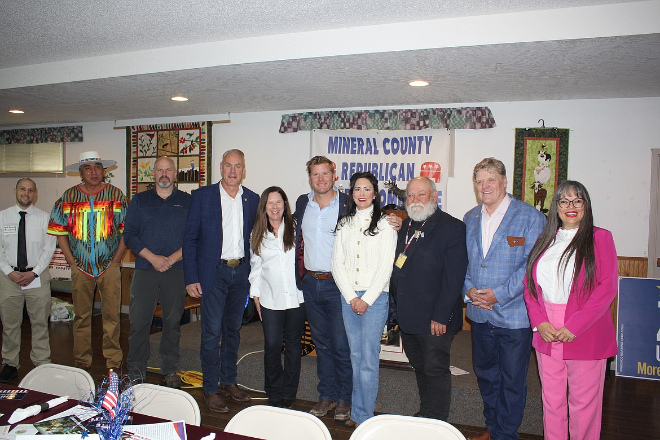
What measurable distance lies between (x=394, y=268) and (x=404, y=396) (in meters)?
1.19

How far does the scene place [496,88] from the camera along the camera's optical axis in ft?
15.4

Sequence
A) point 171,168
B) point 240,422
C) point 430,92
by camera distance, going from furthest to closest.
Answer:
point 430,92 → point 171,168 → point 240,422

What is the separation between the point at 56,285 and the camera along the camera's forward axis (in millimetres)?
6902

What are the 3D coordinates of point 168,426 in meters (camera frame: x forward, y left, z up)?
(1.69, 0.57, -0.73)

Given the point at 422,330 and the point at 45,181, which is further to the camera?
the point at 45,181

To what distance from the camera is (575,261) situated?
251 centimetres

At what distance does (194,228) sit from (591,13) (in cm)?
313

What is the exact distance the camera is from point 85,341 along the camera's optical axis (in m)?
4.45

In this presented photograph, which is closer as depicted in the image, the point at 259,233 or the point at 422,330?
the point at 422,330

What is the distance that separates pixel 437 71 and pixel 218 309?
269 centimetres

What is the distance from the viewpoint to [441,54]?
363cm

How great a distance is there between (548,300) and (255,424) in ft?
5.59

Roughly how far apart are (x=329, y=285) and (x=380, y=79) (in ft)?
7.12

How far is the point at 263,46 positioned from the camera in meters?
3.91

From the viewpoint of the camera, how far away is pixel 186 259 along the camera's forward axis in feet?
11.8

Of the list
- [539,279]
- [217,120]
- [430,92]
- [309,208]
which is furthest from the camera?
[217,120]

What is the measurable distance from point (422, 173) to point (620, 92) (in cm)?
214

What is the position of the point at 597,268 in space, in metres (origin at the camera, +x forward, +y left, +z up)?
(2.51, -1.40, -0.25)

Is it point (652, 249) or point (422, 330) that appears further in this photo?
point (652, 249)

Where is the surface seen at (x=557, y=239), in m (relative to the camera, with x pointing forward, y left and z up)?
(2.65, -1.26, -0.11)

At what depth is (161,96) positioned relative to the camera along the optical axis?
5.37 meters

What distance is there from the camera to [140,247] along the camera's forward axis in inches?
155
